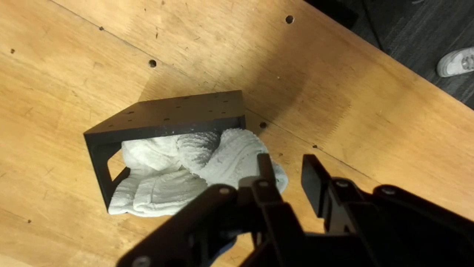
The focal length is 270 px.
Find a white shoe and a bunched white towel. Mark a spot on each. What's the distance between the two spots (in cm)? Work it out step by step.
White shoe: pixel (458, 64), depth ≈ 112.6 cm
Bunched white towel: pixel (199, 167), depth ≈ 22.3 cm
Offset across the image ≈ 99.6 cm
Depth offset = 112.6 - 22.3 = 90.3 cm
Total distance = sqrt(offset across the image^2 + depth offset^2) = sqrt(99.6^2 + 90.3^2) = 134.4 cm
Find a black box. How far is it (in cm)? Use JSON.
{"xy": [189, 111], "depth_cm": 25.3}
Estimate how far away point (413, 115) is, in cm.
35.4
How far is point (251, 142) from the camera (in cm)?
19.8
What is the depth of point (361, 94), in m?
0.346
